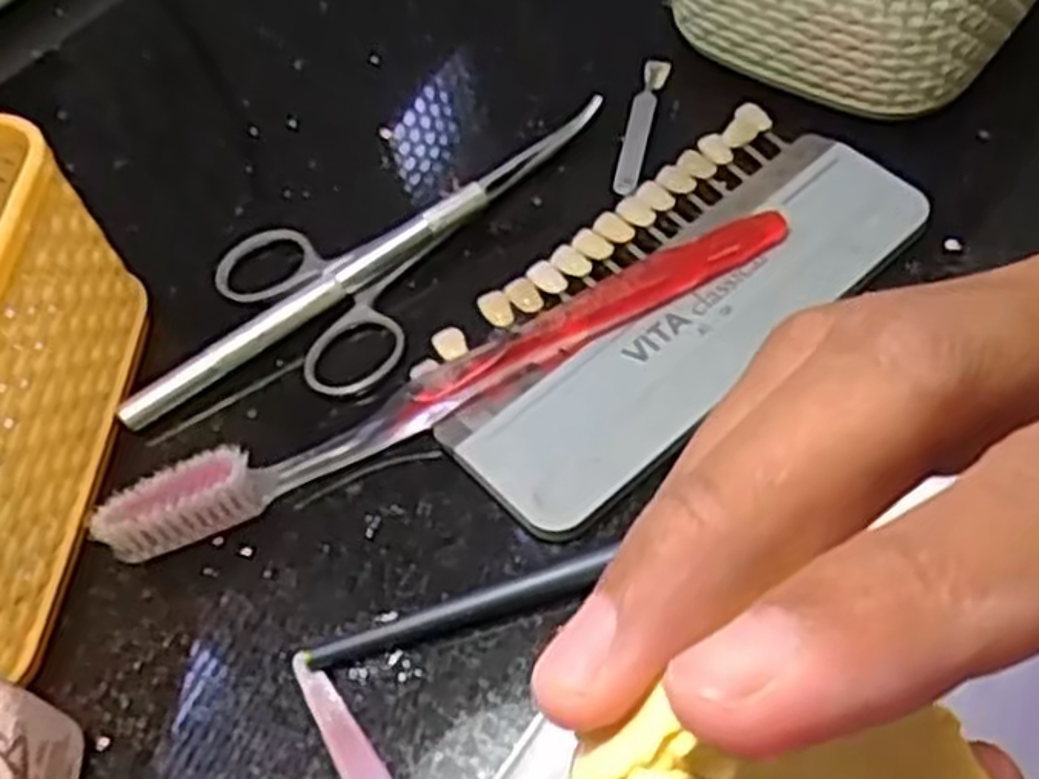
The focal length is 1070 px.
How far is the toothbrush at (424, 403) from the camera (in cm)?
27.7
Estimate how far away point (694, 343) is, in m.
0.287
